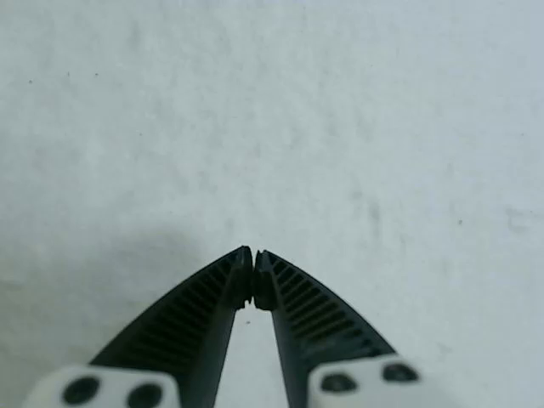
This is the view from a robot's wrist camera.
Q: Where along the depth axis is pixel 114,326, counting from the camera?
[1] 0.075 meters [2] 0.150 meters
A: 2
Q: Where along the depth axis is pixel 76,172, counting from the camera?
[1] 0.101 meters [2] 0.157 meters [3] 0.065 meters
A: 2
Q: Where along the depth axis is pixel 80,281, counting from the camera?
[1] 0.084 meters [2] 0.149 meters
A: 2
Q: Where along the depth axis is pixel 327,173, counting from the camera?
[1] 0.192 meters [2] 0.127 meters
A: 1
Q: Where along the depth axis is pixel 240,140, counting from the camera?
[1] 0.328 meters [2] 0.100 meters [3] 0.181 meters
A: 3
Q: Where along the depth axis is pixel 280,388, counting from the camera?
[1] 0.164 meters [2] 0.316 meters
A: 1
